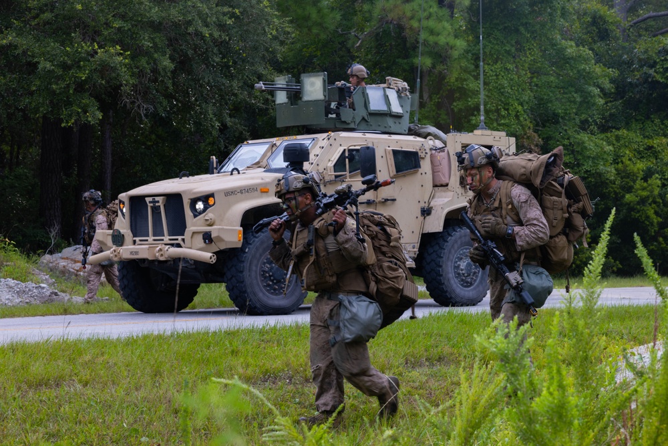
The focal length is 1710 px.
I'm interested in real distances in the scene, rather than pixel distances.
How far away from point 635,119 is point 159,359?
44.8 m

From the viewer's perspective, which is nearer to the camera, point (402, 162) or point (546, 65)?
point (402, 162)

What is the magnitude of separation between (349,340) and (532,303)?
2176 mm

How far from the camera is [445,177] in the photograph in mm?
23859

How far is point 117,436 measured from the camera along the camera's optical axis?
9.64 meters

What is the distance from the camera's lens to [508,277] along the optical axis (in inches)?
446

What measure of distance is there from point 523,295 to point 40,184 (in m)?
31.1

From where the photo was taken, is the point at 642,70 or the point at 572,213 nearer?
the point at 572,213

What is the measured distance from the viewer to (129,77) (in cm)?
3272

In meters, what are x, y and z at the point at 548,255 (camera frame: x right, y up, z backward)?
(1.49, -0.22, -11.88)

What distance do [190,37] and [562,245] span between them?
26781 mm

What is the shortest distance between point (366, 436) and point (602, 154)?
1560 inches

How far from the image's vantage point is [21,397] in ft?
35.4

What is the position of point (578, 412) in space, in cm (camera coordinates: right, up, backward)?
(53, -41, -370)

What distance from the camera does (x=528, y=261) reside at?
11766mm

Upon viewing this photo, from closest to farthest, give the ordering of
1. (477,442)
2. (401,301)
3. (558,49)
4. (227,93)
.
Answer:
1. (477,442)
2. (401,301)
3. (227,93)
4. (558,49)

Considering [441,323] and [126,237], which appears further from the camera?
[126,237]

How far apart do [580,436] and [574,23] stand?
51.8 meters

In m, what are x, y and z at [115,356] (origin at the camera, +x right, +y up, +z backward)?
(-1.65, -1.01, -12.93)

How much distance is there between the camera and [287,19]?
43062 mm

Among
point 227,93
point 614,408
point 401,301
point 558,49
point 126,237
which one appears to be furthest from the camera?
point 558,49

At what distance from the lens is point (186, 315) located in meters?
21.2

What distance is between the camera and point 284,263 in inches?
418
